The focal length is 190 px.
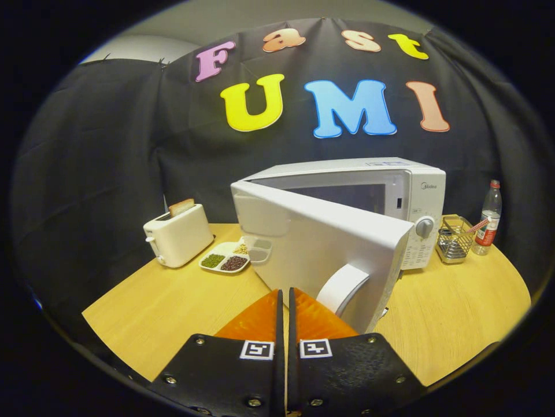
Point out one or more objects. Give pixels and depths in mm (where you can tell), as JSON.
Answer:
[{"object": "curved white handle", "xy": [342, 286], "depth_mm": 116}, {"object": "wooden tabletop", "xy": [171, 307], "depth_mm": 325}, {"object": "bottle", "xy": [494, 215]}, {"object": "white plate", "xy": [226, 258], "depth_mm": 515}, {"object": "microwave", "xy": [374, 197]}, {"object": "white toaster", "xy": [177, 236], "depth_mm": 492}]

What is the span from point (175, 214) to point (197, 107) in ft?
2.145

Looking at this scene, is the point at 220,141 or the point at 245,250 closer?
the point at 245,250

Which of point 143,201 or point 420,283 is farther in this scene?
point 143,201

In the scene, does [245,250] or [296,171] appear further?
[245,250]

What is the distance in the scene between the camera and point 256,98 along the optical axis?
688 millimetres

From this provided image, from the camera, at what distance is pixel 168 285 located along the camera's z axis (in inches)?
16.43

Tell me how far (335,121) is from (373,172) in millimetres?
486

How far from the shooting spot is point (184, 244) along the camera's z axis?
513mm

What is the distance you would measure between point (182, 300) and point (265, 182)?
0.357m

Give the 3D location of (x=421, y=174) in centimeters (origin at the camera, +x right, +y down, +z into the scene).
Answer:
(22.3, -6.5, 23.0)

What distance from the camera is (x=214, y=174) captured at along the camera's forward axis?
835 millimetres

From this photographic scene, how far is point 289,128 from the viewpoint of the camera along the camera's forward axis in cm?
69.8

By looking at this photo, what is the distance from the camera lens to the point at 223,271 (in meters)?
0.449

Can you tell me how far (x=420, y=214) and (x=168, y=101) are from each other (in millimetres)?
1211

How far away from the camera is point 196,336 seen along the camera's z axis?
0.064 m

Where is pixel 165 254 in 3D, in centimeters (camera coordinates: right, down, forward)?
(-33.2, 14.9, 47.0)

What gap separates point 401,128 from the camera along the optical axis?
56.0cm
